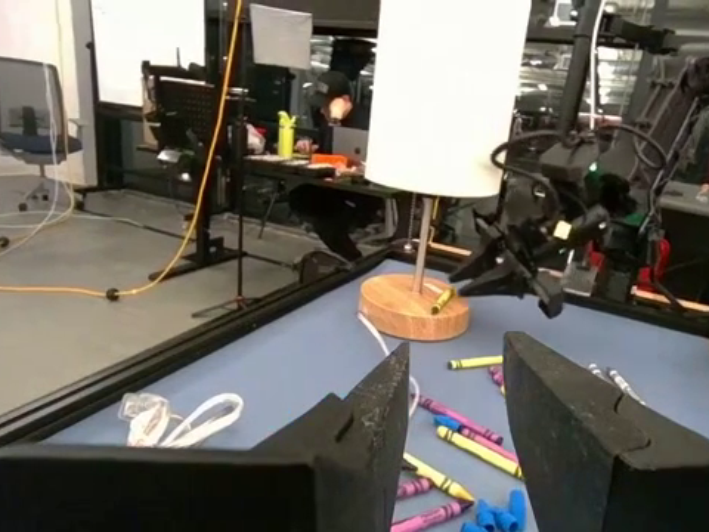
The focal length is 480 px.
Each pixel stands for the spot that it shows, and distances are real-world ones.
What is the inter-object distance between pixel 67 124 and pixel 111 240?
118.9 cm

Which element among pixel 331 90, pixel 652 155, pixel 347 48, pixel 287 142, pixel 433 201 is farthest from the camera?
pixel 347 48

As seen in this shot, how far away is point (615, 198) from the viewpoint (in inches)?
22.17

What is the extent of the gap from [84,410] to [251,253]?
3.110m

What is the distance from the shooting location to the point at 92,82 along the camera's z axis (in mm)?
4157

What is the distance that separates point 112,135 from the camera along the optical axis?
169.36 inches

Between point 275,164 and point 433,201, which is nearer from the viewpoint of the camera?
point 433,201

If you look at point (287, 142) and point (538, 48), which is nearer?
point (287, 142)

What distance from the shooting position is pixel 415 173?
0.478m

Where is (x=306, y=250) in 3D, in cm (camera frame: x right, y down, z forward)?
(-34.6, -11.5, 363.3)

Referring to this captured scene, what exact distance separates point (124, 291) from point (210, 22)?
2.085 m

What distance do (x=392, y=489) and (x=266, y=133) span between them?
2836 millimetres

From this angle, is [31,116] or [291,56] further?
[31,116]

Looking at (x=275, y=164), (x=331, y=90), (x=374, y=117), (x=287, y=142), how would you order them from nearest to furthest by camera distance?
(x=374, y=117) < (x=275, y=164) < (x=287, y=142) < (x=331, y=90)

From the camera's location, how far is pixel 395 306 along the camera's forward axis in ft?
1.805

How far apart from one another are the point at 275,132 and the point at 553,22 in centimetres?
218.9

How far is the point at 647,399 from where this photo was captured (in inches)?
17.79

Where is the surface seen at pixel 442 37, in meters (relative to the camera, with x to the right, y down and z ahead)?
(0.081, -0.209, 0.434)

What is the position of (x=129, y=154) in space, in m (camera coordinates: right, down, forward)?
(-1.935, -0.966, 4.347)

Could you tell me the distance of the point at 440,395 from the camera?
437mm

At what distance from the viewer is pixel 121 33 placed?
394.2 centimetres

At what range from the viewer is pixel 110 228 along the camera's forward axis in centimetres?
370.1

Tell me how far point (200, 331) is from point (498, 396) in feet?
0.970
